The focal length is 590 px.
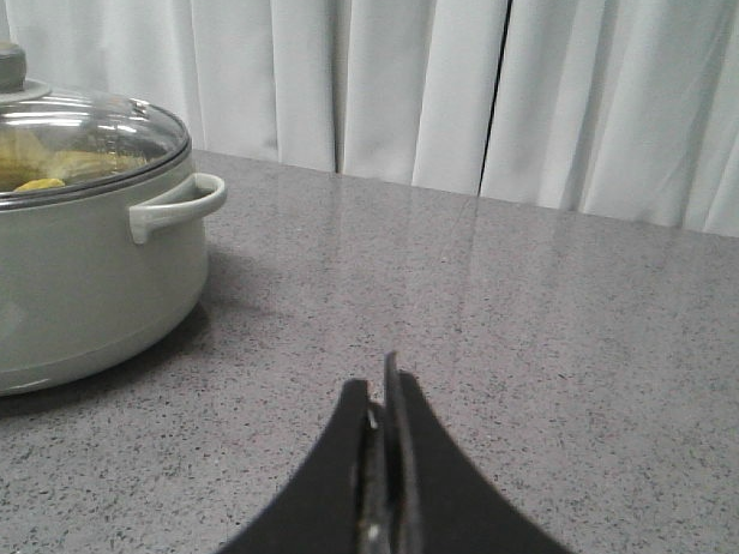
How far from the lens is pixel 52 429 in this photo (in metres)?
0.357

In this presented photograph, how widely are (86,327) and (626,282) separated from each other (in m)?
0.473

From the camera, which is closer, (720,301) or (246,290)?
(246,290)

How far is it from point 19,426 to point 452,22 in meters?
0.587

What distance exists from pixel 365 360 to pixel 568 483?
0.160 metres

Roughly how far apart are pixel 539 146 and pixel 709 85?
18.7 cm

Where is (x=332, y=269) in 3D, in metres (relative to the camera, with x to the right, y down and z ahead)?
(-0.035, -0.007, 0.560)

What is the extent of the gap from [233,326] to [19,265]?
171mm

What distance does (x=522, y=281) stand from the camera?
1.853 feet

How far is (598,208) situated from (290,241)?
0.385 meters

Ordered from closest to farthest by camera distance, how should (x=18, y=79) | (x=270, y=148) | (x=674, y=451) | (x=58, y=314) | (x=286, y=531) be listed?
(x=286, y=531) < (x=58, y=314) < (x=674, y=451) < (x=18, y=79) < (x=270, y=148)

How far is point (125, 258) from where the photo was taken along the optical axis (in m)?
0.361

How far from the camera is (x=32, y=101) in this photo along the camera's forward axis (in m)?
0.481

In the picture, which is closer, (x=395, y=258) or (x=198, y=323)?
(x=198, y=323)

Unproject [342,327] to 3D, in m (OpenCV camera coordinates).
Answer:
(-0.022, 0.041, 0.474)

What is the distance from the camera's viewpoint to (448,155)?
0.758 meters

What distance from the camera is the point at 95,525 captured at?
30.2 centimetres

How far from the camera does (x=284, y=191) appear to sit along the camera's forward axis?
0.736m

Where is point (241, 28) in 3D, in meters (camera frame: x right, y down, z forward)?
(-0.166, -0.323, 0.762)

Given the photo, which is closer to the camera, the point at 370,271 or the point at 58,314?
the point at 58,314

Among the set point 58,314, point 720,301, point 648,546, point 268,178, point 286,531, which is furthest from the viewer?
point 268,178

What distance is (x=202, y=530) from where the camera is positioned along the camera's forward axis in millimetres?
303

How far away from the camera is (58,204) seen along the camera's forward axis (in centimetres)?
32.1
